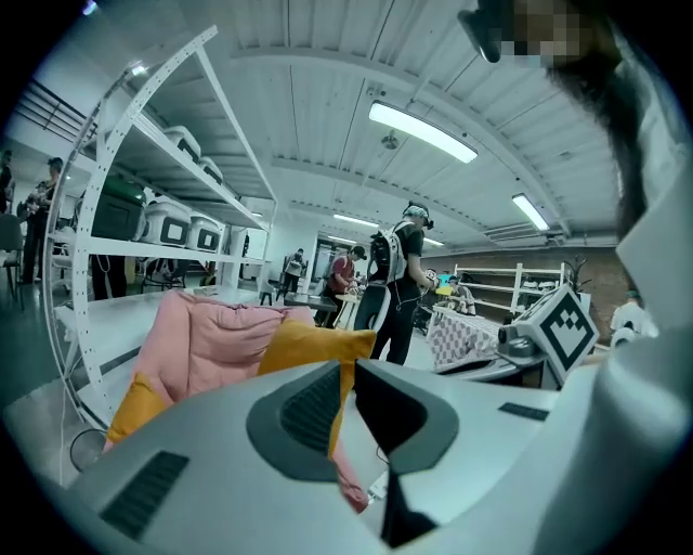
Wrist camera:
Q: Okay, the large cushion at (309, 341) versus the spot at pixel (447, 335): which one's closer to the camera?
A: The large cushion at (309, 341).
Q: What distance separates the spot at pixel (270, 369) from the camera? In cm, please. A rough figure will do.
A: Around 39 cm.
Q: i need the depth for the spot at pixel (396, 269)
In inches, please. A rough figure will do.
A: Around 47 in.
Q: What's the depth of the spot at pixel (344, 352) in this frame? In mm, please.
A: Around 310 mm.
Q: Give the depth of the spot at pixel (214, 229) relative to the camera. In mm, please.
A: Around 1051 mm.
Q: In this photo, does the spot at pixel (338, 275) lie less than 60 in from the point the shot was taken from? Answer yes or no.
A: No.
